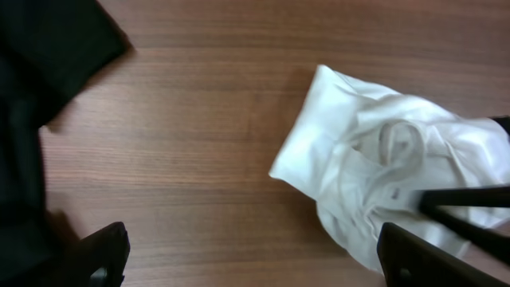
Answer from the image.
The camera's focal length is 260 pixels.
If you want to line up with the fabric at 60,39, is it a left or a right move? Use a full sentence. To center on the fabric at 60,39, the arm must translate left.
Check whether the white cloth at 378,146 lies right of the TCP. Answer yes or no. yes
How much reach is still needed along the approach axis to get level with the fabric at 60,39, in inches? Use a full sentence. The remaining forward travel before the fingers are even with the fabric at 60,39 is 7.3 inches.
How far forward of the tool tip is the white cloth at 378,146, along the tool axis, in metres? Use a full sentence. In the gripper's forward direction, the gap from the tips to the white cloth at 378,146 measures 0.118 metres.
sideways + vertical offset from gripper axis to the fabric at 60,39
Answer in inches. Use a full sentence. The sideways and vertical offset from the gripper's axis to the fabric at 60,39 is 7.1 inches left and 2.2 inches up.
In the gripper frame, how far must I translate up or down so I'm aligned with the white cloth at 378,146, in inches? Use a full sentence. In the gripper frame, the vertical correction needed to align with the white cloth at 378,146 is 0.9 inches down.
